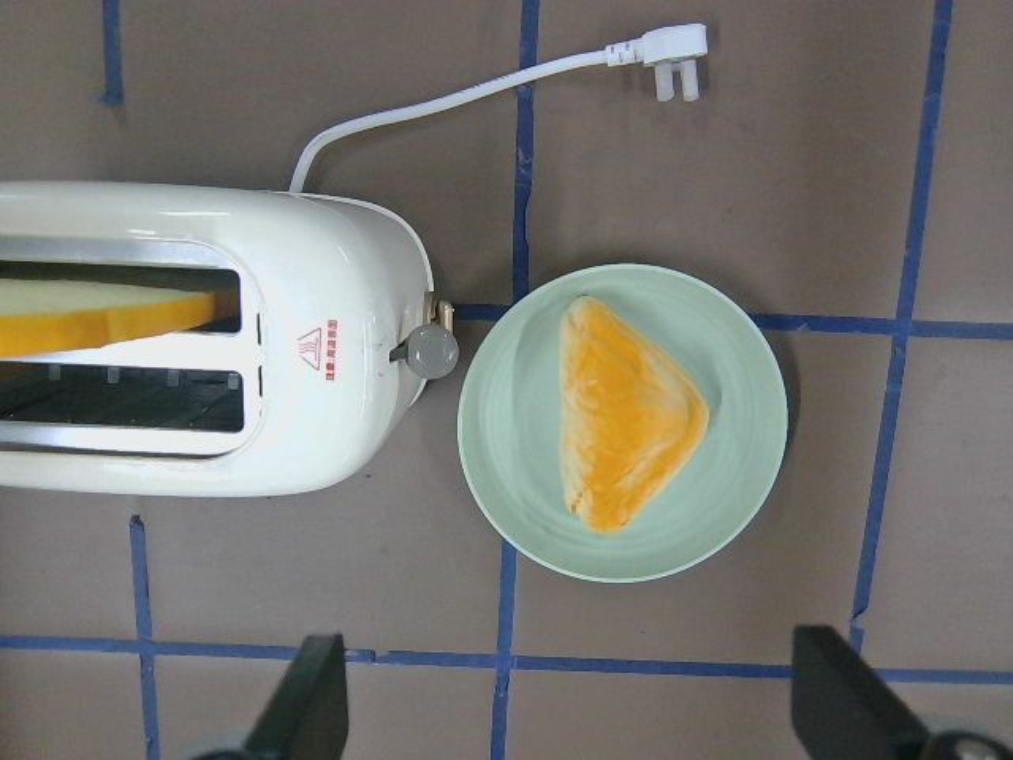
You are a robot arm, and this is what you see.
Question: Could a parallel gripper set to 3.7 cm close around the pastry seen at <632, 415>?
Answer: no

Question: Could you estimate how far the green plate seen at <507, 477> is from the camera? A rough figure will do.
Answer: The green plate seen at <507, 477> is at a depth of 46 cm.

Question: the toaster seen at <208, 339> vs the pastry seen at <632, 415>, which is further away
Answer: In this photo, of the toaster seen at <208, 339> and the pastry seen at <632, 415>, the more distant one is the pastry.

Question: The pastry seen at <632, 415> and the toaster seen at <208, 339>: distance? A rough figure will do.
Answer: The pastry seen at <632, 415> and the toaster seen at <208, 339> sit about 23 cm from each other.

